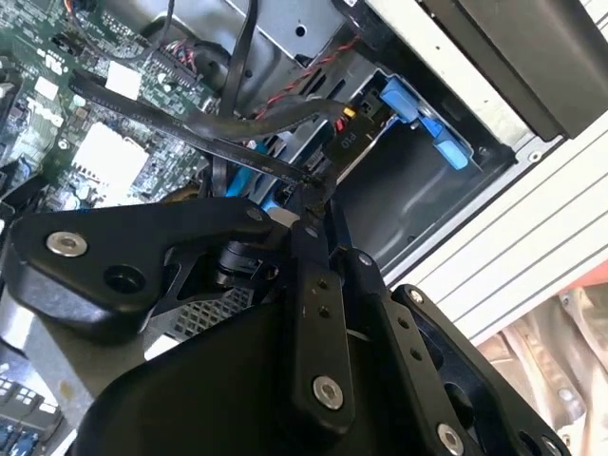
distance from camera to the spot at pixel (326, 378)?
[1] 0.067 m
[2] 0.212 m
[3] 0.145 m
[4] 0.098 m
1

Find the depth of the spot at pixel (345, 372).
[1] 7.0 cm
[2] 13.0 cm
1

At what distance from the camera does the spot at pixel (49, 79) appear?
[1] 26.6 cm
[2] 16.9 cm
1

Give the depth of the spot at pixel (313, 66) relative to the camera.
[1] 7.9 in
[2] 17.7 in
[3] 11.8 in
1

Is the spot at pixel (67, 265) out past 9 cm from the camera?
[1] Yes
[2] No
2

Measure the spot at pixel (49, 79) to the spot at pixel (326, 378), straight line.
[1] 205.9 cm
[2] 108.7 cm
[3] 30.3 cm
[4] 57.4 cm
3

